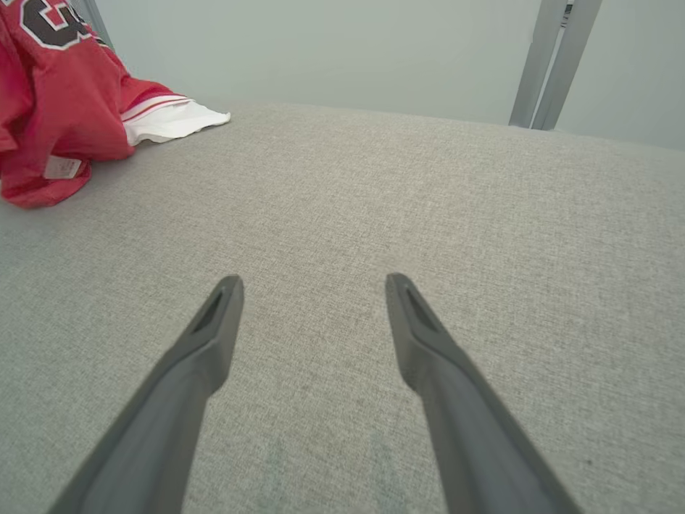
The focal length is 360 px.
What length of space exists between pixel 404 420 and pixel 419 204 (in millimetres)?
162

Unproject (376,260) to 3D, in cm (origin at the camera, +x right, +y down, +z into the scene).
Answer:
(2.2, 0.3, 24.0)

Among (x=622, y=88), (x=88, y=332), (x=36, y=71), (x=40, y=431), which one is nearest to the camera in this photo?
(x=40, y=431)

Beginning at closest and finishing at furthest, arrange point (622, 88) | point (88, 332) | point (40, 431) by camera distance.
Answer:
point (40, 431) < point (88, 332) < point (622, 88)

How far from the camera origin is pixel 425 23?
0.606 metres

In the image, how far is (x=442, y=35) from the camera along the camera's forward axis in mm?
609

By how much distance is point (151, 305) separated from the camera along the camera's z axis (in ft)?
0.740

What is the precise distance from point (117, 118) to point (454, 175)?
34.5cm

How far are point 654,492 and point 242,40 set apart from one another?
0.875 metres

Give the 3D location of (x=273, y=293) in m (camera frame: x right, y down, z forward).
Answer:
(-0.044, 0.023, 0.226)

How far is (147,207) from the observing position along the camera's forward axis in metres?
0.296

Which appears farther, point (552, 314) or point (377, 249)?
point (377, 249)

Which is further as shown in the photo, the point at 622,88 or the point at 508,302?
the point at 622,88

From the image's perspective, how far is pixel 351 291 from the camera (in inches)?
8.83

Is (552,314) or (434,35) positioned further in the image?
(434,35)

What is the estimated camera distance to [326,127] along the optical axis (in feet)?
1.291

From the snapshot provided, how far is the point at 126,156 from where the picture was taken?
0.358 meters

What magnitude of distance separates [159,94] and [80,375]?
1.296ft

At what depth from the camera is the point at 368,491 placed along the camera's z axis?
0.156 metres

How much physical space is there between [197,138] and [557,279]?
1.188 ft

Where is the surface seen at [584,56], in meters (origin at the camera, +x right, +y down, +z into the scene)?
(0.363, -0.301, 0.564)

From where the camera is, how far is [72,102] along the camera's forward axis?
294mm

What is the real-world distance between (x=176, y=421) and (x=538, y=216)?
0.272 meters
